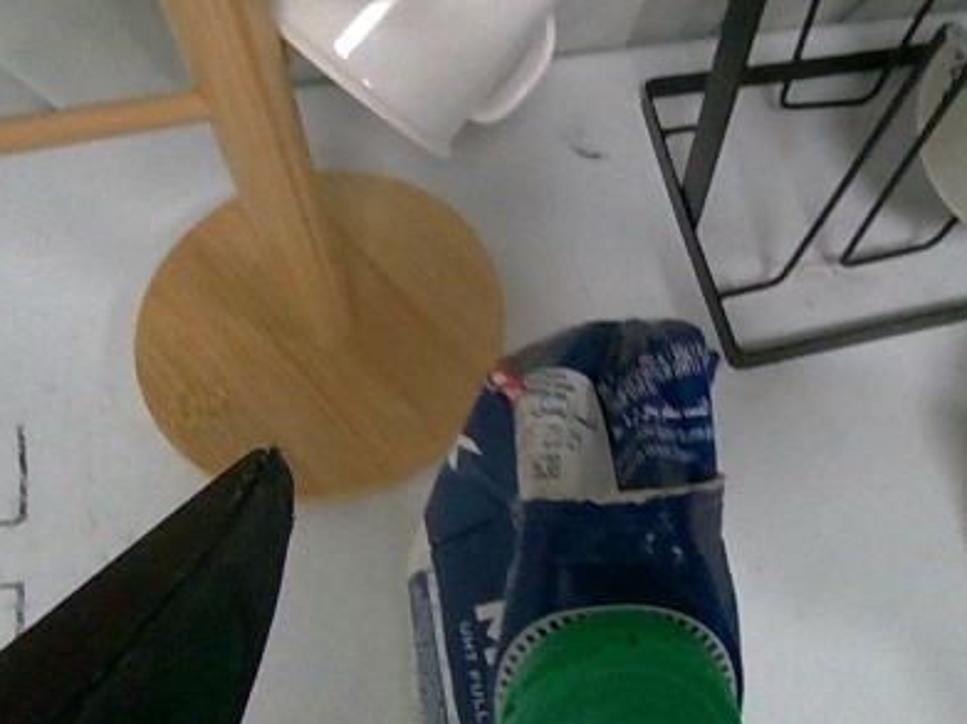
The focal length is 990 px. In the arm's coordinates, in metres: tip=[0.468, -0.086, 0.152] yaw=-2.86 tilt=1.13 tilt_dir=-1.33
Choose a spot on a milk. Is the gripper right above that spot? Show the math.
Milk: pixel (589, 596)
Where the gripper would land: (640, 536)
Gap right in the image ≈ -0.006 m
Gap up in the image ≈ -0.007 m
Image right, in the arm's axes = (cos(yaw), sin(yaw)) = (cos(-2.86), sin(-2.86)) = (-0.961, -0.278)
Image up, in the arm's axes = (-sin(yaw), cos(yaw)) = (0.278, -0.961)
Move = gap right · image right + gap up · image up = -0.006 · (-0.961, -0.278) + (-0.007) · (0.278, -0.961) = (0.004, 0.008) m
Target = tip + move = (0.468, -0.086) + (0.004, 0.008) = (0.472, -0.078) m
Length of the move = √(0.004² + 0.008²) = 0.009 m
Lined up (within 0.02 m)? 0.009 < 0.02, so yes
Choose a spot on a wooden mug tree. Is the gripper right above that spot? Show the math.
Wooden mug tree: pixel (300, 312)
Where the gripper would land: (640, 536)
Gap right in the image ≈ -0.084 m
Gap up in the image ≈ 0.125 m
Image right, in the arm's axes = (cos(yaw), sin(yaw)) = (cos(-2.86), sin(-2.86)) = (-0.961, -0.278)
Image up, in the arm's axes = (-sin(yaw), cos(yaw)) = (0.278, -0.961)
Move = gap right · image right + gap up · image up = -0.084 · (-0.961, -0.278) + 0.125 · (0.278, -0.961) = (0.115, -0.097) m
Target = tip + move = (0.468, -0.086) + (0.115, -0.097) = (0.583, -0.183) m
Length of the move = √(0.115² + (-0.097)²) = 0.150 m
Lined up (within 0.02 m)? 0.150 ≥ 0.02, so no
